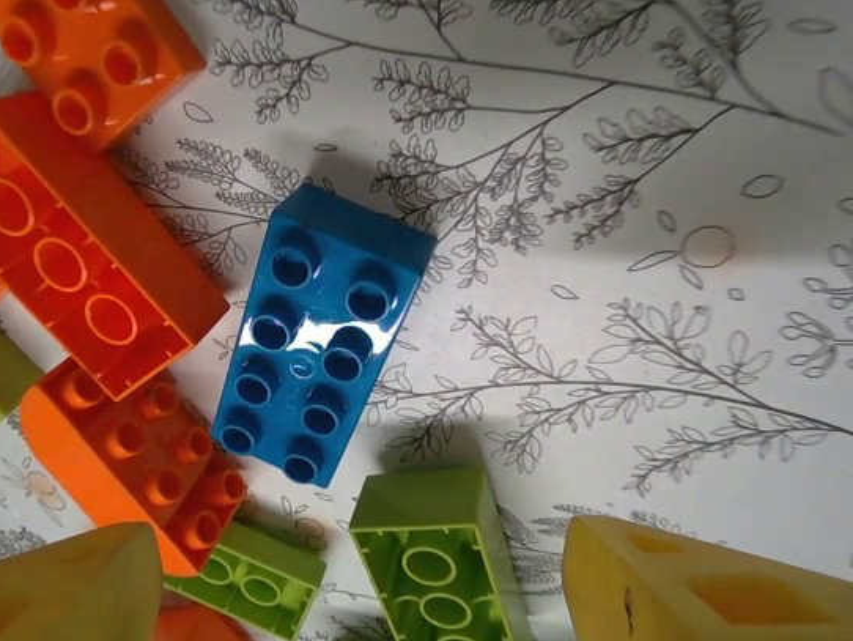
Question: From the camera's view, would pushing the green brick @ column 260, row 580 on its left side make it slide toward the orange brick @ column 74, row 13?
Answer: No.

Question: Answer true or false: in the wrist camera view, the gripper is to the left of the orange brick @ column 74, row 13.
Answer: False.

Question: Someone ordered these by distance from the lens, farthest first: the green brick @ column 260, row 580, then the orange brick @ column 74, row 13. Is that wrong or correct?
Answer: Correct.

